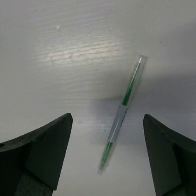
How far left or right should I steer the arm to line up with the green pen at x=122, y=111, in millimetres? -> 16 mm right
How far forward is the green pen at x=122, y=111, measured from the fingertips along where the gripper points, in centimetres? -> about 2.2 cm
